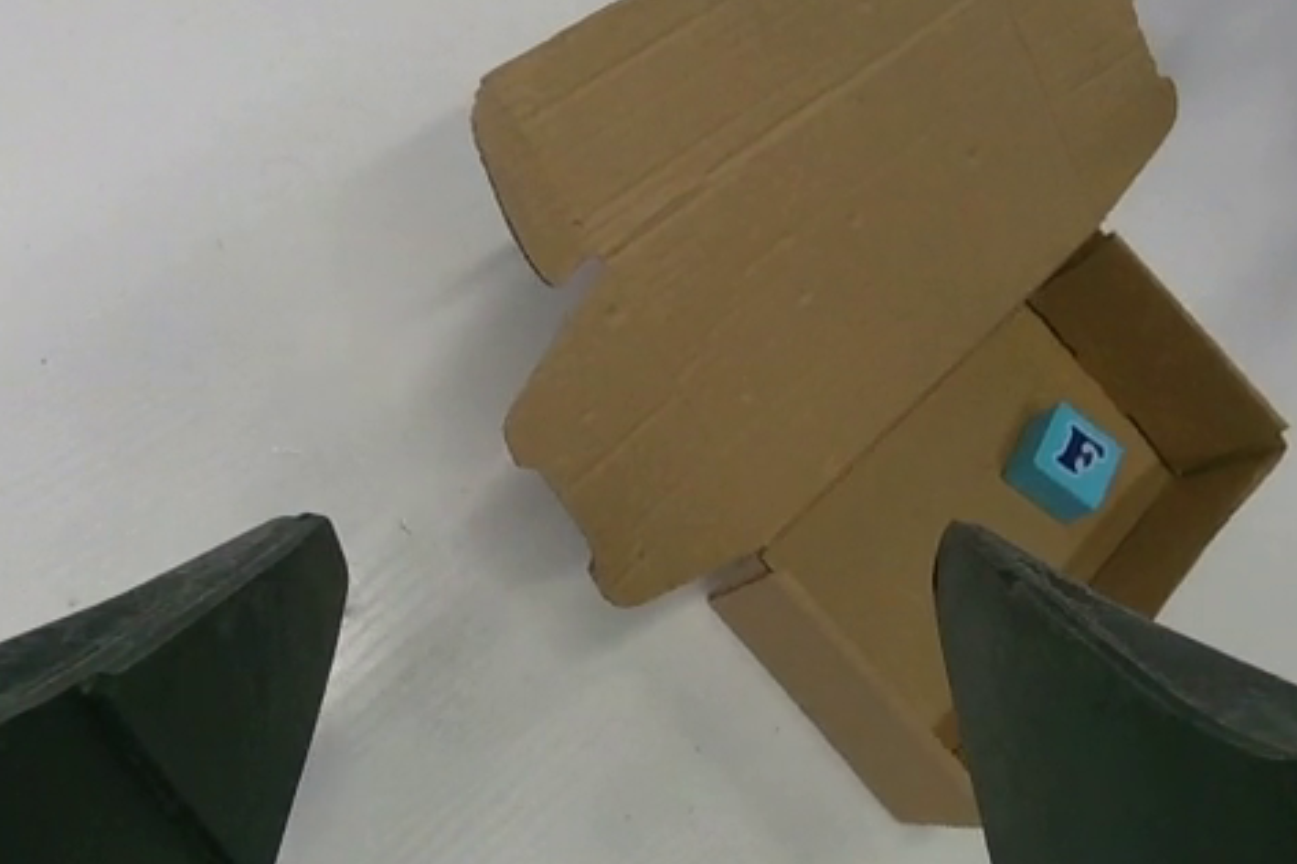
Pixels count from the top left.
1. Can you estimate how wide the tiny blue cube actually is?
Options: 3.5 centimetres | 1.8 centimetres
3.5 centimetres
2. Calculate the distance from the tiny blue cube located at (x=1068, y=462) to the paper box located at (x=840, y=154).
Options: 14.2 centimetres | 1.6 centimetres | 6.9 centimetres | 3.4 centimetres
14.2 centimetres
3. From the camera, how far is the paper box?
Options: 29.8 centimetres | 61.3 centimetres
29.8 centimetres
